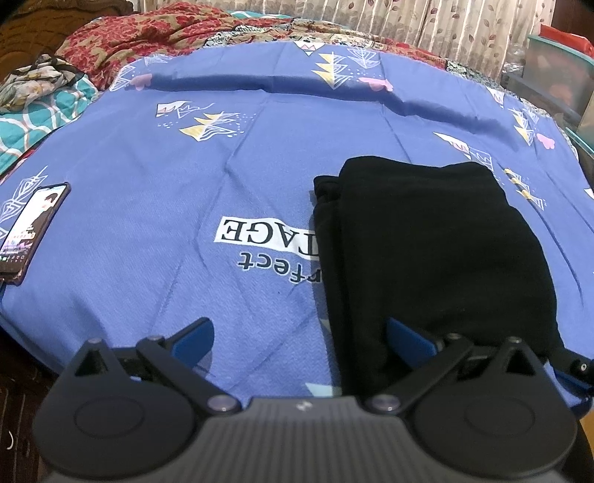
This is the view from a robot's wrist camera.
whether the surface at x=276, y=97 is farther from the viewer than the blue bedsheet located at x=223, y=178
Yes.

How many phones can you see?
You can see one phone.

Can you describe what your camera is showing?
A folded black garment and a phone lie on a bed covered with a blue printed sheet, with other patterned fabrics, curtains and storage bins in the background and a gripper in the foreground.

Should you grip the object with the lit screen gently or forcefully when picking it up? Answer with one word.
Gently

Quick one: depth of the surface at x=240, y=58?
52.8 cm.

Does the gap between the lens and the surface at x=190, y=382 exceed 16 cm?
No.

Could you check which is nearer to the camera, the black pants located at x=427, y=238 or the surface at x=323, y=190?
The black pants located at x=427, y=238.

